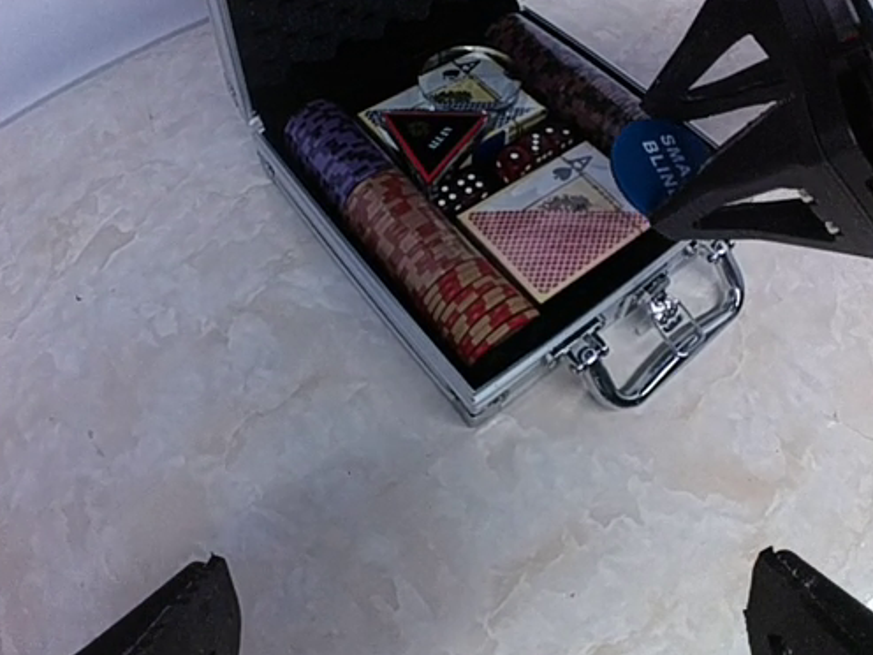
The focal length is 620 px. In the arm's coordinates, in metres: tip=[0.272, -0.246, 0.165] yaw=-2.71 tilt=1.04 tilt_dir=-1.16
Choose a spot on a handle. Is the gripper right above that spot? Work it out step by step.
Handle: pixel (685, 333)
Going straight down, the gripper lands at: (477, 633)
Error right in the image ≈ 0.101 m
Error up in the image ≈ 0.130 m
Image right, in the arm's axes = (cos(yaw), sin(yaw)) = (cos(-2.71), sin(-2.71)) = (-0.908, -0.418)
Image up, in the arm's axes = (-sin(yaw), cos(yaw)) = (0.418, -0.908)
Move = error right * image right + error up * image up = 0.101 * (-0.908, -0.418) + 0.130 * (0.418, -0.908) = (-0.037, -0.160) m
Target = tip + move = (0.272, -0.246) + (-0.037, -0.160) = (0.235, -0.406) m
Distance to move = sqrt((-0.037)^2 + (-0.160)^2) = 0.164 m
Lined up (within 0.02 m)? 0.164 >= 0.02, so no
